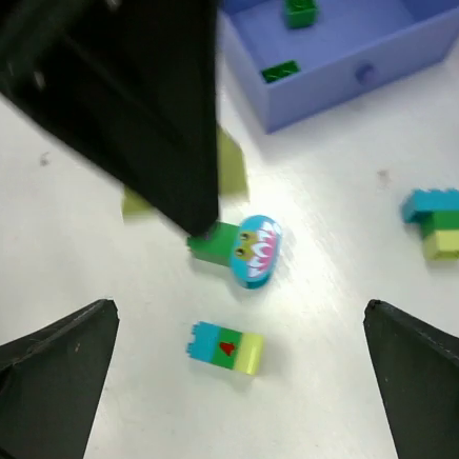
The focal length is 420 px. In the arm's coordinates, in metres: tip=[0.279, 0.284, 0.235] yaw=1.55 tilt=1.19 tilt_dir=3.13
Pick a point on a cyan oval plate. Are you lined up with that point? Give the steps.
Cyan oval plate: at (255, 253)
Going straight down, the gripper lands at: (246, 355)
Gap right in the image ≈ 0.007 m
Gap up in the image ≈ 0.089 m
Image right, in the arm's axes = (cos(yaw), sin(yaw)) = (cos(1.55), sin(1.55)) = (0.021, 1.000)
Image up, in the arm's axes = (-sin(yaw), cos(yaw)) = (-1.000, 0.021)
Move = gap right · image right + gap up · image up = 0.007 · (0.021, 1.000) + 0.089 · (-1.000, 0.021) = (-0.089, 0.009) m
Goal = tip + move = (0.279, 0.284) + (-0.089, 0.009) = (0.190, 0.293) m
Length of the move = √((-0.089)² + 0.009²) = 0.089 m
Lined up (within 0.02 m)? 0.089 ≥ 0.02, so no
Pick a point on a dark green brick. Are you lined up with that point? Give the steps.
Dark green brick: at (226, 336)
Going straight down, the gripper lands at: (246, 355)
Gap right in the image ≈ -0.017 m
Gap up in the image ≈ 0.017 m
Image right, in the arm's axes = (cos(yaw), sin(yaw)) = (cos(1.55), sin(1.55)) = (0.021, 1.000)
Image up, in the arm's axes = (-sin(yaw), cos(yaw)) = (-1.000, 0.021)
Move = gap right · image right + gap up · image up = -0.017 · (0.021, 1.000) + 0.017 · (-1.000, 0.021) = (-0.017, -0.017) m
Goal = tip + move = (0.279, 0.284) + (-0.017, -0.017) = (0.262, 0.267) m
Length of the move = √((-0.017)² + (-0.017)²) = 0.024 m
Lined up (within 0.02 m)? 0.024 ≥ 0.02, so no
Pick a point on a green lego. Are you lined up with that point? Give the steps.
Green lego: at (303, 16)
Going straight down, the gripper lands at: (246, 355)
Gap right in the image ≈ 0.063 m
Gap up in the image ≈ 0.368 m
Image right, in the arm's axes = (cos(yaw), sin(yaw)) = (cos(1.55), sin(1.55)) = (0.021, 1.000)
Image up, in the arm's axes = (-sin(yaw), cos(yaw)) = (-1.000, 0.021)
Move = gap right · image right + gap up · image up = 0.063 · (0.021, 1.000) + 0.368 · (-1.000, 0.021) = (-0.367, 0.071) m
Goal = tip + move = (0.279, 0.284) + (-0.367, 0.071) = (-0.088, 0.355) m
Length of the move = √((-0.367)² + 0.071²) = 0.374 m
Lined up (within 0.02 m)? 0.374 ≥ 0.02, so no
